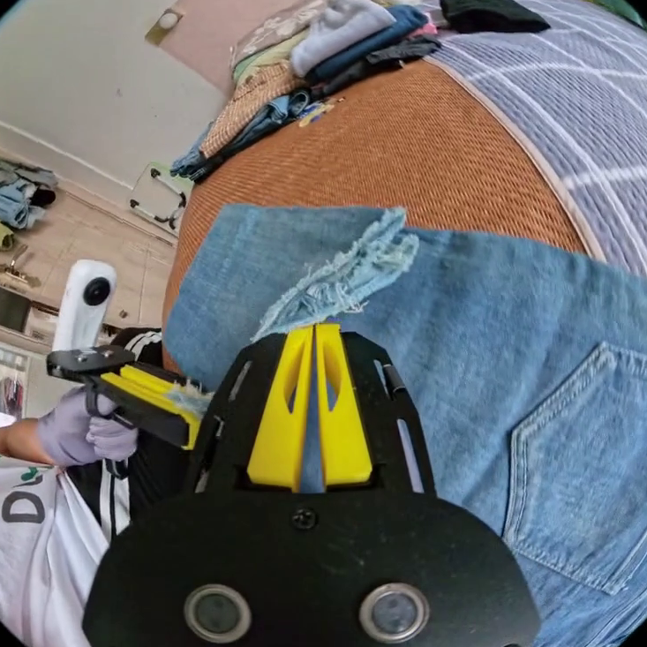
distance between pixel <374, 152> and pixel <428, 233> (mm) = 141
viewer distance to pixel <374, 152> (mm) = 239
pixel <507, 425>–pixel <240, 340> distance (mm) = 256
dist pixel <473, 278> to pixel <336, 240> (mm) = 127
